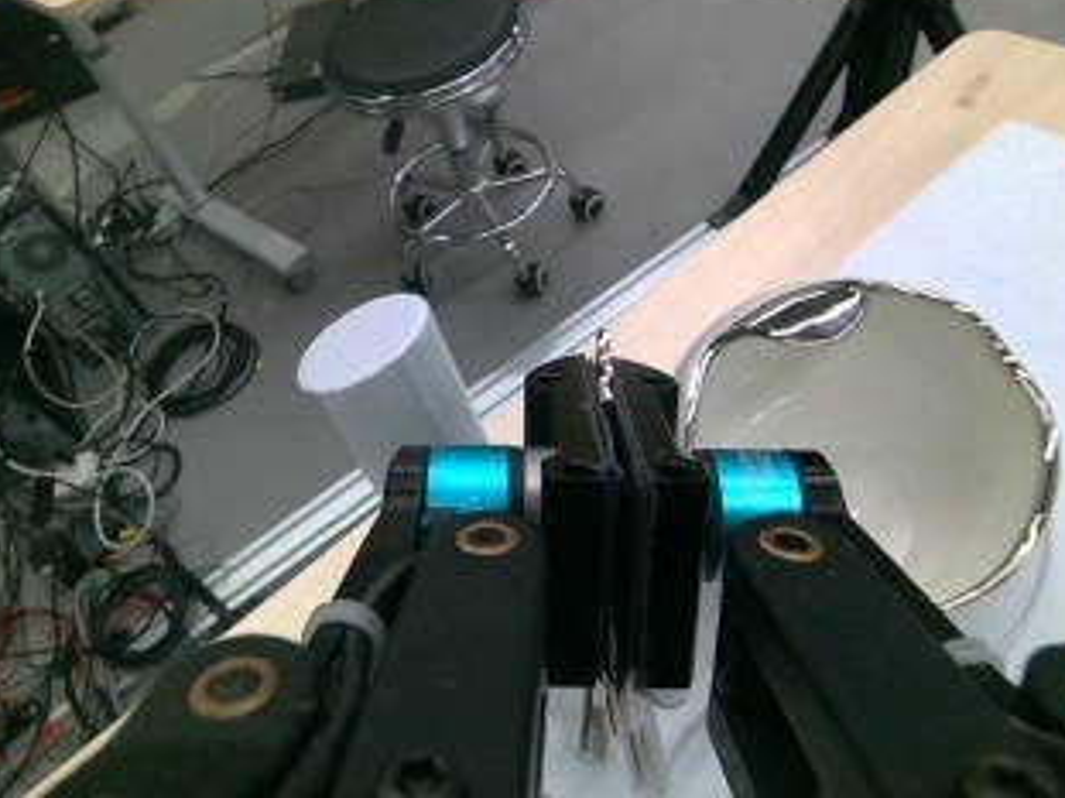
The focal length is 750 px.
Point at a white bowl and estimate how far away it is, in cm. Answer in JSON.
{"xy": [857, 371], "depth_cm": 30.1}
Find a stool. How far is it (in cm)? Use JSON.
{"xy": [419, 53], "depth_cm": 104.8}
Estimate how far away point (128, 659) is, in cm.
105.1
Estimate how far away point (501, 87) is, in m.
1.788
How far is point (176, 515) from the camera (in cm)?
123.2
